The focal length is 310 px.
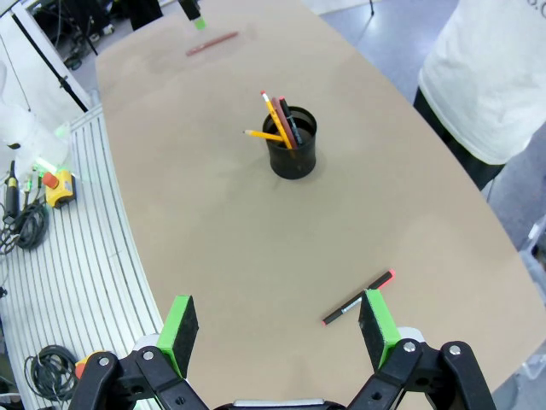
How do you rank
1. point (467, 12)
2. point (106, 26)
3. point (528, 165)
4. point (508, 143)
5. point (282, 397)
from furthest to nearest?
1. point (106, 26)
2. point (528, 165)
3. point (508, 143)
4. point (467, 12)
5. point (282, 397)

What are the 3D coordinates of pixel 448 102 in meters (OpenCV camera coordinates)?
(0.410, -0.258, 0.615)

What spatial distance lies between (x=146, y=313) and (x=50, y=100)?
1.61 metres

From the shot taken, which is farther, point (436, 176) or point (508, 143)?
point (508, 143)

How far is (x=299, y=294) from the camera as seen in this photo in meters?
0.46

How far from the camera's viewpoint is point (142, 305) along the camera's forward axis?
0.62 meters

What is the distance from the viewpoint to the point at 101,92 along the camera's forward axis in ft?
2.25

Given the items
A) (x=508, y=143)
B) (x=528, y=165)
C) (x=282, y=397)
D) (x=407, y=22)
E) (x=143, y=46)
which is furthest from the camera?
(x=407, y=22)

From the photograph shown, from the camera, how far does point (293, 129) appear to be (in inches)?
18.94

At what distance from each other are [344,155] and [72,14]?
3.07 m

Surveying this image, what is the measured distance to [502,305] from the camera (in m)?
0.41

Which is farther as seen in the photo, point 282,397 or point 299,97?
point 299,97

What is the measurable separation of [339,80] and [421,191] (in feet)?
0.95

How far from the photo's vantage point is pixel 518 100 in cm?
45.4

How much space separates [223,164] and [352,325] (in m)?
0.35

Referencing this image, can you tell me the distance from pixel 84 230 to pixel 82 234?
0.040 feet

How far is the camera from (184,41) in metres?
0.71

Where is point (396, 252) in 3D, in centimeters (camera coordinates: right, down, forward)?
(19.6, 6.4, 46.8)

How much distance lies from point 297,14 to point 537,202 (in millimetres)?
1743

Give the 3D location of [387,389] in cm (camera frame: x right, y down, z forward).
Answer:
(3.3, 5.1, 7.5)

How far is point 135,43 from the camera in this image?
74.7 cm

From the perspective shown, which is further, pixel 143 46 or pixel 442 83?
pixel 143 46

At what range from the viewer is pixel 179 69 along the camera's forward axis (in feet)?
2.21
